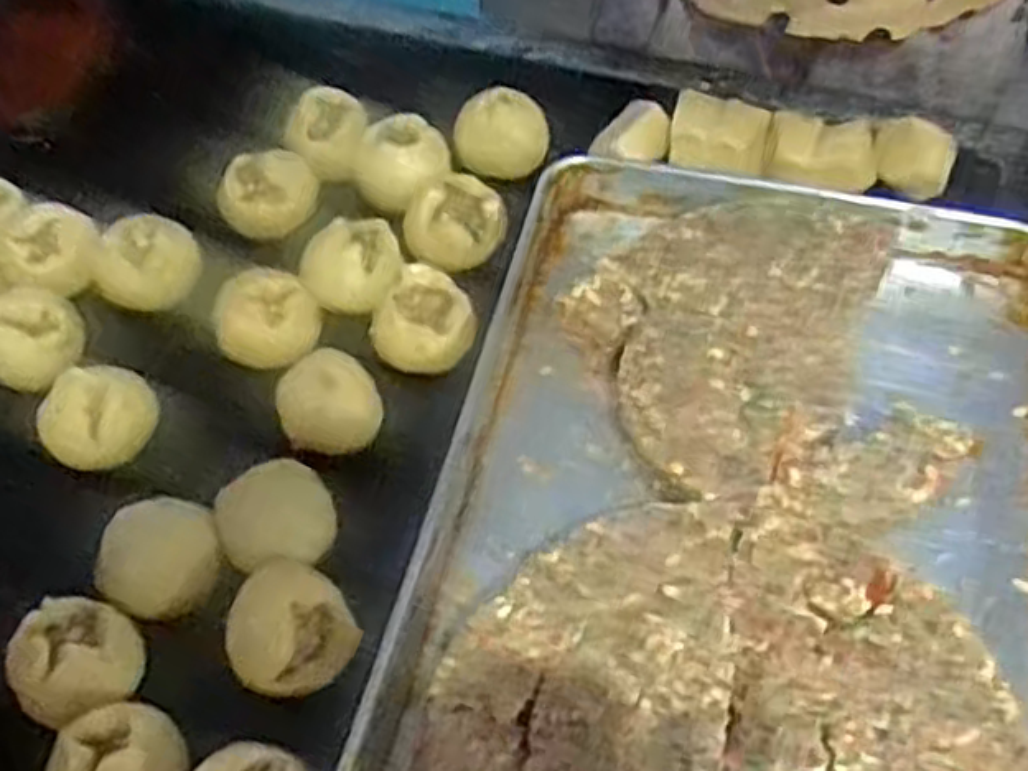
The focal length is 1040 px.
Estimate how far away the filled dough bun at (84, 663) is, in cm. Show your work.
Endpoints: (4, 662), (146, 662)
Physical size: about 8.7 cm
Size in pixels = 146 - 4 = 142 px
Depth = focal length * physical size / size in pixels = 1040 * 8.7 / 142 = 63.7 cm
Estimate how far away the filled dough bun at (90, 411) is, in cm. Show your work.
Endpoints: (35, 416), (160, 416)
Physical size: about 8.7 cm
Size in pixels = 160 - 35 = 125 px
Depth = focal length * physical size / size in pixels = 1040 * 8.7 / 125 = 72.4 cm
